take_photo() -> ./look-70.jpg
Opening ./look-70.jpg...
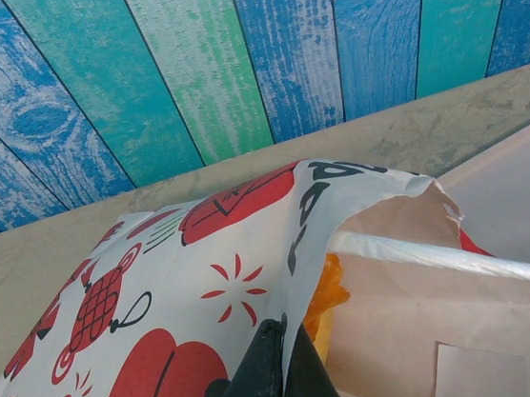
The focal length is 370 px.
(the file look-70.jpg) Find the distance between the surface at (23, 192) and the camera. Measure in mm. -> About 465 mm
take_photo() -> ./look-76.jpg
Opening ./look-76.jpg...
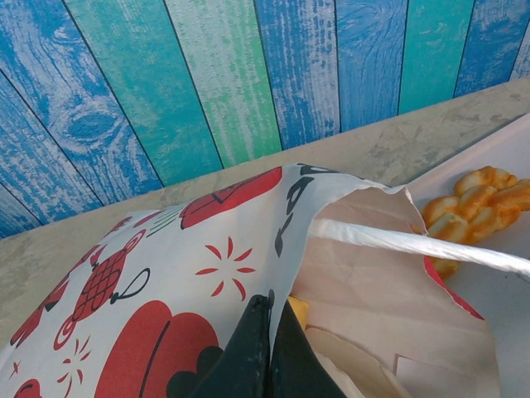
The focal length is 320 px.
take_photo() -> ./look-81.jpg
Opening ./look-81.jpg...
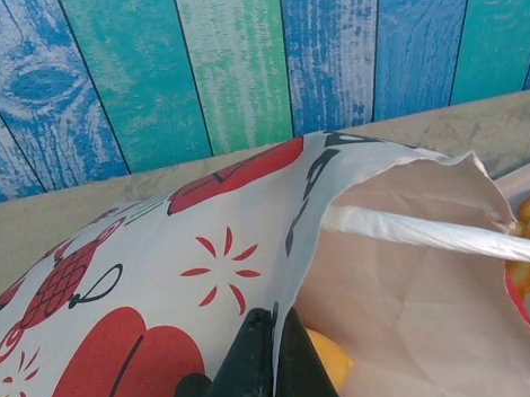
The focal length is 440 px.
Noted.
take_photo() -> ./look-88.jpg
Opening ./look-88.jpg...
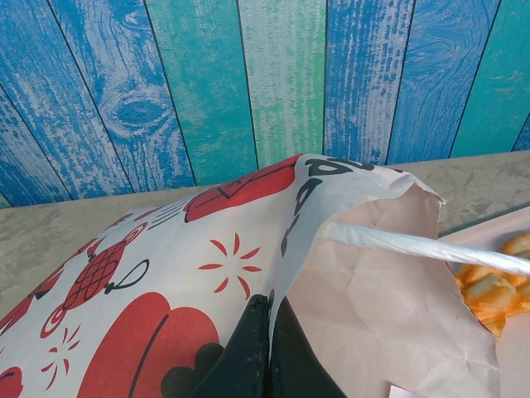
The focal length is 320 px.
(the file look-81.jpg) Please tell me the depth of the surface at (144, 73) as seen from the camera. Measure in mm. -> About 422 mm
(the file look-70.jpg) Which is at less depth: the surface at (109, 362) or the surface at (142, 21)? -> The surface at (109, 362)
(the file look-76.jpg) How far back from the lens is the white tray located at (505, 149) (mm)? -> About 393 mm
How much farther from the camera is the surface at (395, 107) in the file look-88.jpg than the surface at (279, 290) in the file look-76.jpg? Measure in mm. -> 336 mm
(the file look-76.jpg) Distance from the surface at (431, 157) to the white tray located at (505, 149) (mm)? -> About 85 mm
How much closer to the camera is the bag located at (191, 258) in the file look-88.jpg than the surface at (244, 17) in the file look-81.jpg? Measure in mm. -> 262 mm
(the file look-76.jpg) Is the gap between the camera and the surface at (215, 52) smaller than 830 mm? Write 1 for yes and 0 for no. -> 1
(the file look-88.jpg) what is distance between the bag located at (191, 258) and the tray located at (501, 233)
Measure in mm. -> About 359 mm
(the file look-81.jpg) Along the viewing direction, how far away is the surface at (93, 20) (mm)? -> About 380 mm
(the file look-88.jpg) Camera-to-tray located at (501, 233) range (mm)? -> About 352 mm
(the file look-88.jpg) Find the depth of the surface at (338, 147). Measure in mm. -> About 458 mm
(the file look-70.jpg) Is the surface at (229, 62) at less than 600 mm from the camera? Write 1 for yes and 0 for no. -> 1
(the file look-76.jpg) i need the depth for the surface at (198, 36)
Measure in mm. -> About 369 mm
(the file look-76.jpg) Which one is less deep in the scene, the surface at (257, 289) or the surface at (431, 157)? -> The surface at (257, 289)
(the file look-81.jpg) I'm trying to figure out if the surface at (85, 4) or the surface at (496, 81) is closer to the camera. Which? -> The surface at (85, 4)
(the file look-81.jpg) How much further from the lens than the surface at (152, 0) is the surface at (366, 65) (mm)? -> About 81 mm
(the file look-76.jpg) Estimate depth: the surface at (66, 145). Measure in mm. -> About 413 mm
